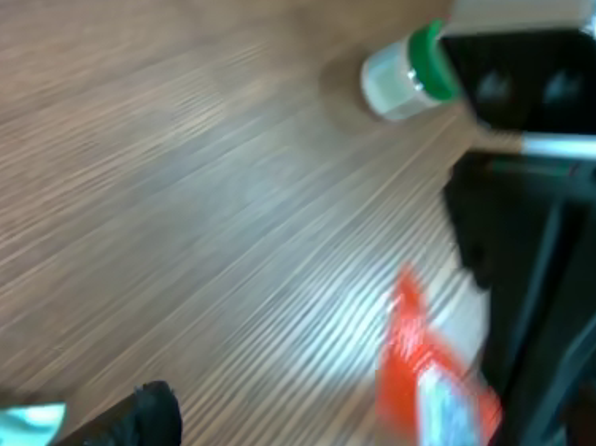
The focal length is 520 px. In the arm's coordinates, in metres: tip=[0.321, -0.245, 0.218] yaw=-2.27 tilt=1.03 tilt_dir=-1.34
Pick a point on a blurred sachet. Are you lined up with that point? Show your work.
Blurred sachet: at (434, 396)
Where the gripper would land if it went straight down: (39, 389)
Offset right in the image ~ 0.012 m
Offset up in the image ~ 0.002 m
Image right, in the arm's axes = (cos(yaw), sin(yaw)) = (cos(-2.27), sin(-2.27)) = (-0.644, -0.765)
Image up, in the arm's axes = (-sin(yaw), cos(yaw)) = (0.765, -0.644)
Move = offset right * image right + offset up * image up = 0.012 * (-0.644, -0.765) + 0.002 * (0.765, -0.644) = (-0.006, -0.010) m
Goal = tip + move = (0.321, -0.245) + (-0.006, -0.010) = (0.315, -0.255) m
Length of the move = sqrt((-0.006)**2 + (-0.010)**2) = 0.012 m
Lined up (within 0.02 m)? 0.012 < 0.02, so yes
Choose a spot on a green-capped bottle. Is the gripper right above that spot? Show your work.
Green-capped bottle: at (402, 72)
Where the gripper would land if it went straight down: (39, 389)
Offset right in the image ~ 0.213 m
Offset up in the image ~ 0.260 m
Image right, in the arm's axes = (cos(yaw), sin(yaw)) = (cos(-2.27), sin(-2.27)) = (-0.644, -0.765)
Image up, in the arm's axes = (-sin(yaw), cos(yaw)) = (0.765, -0.644)
Move = offset right * image right + offset up * image up = 0.213 * (-0.644, -0.765) + 0.260 * (0.765, -0.644) = (0.062, -0.330) m
Goal = tip + move = (0.321, -0.245) + (0.062, -0.330) = (0.383, -0.575) m
Length of the move = sqrt(0.062**2 + (-0.330)**2) = 0.336 m
Lined up (within 0.02 m)? 0.336 >= 0.02, so no
